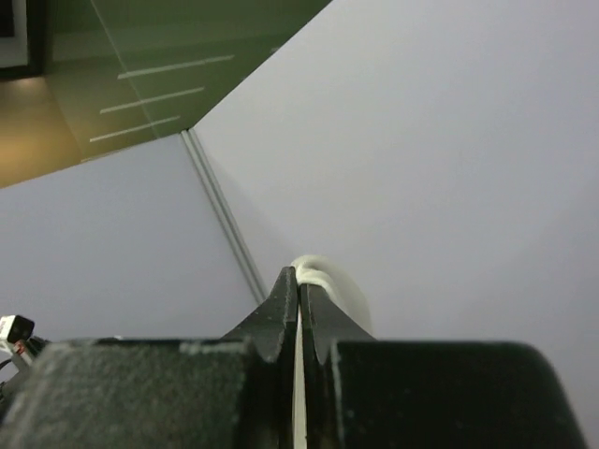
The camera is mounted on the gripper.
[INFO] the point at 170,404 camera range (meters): 0.031
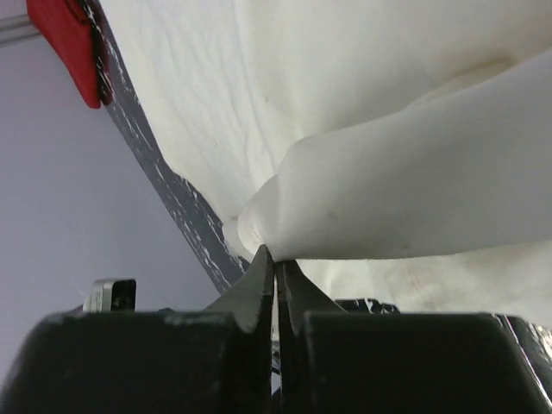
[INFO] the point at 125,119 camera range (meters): 0.571
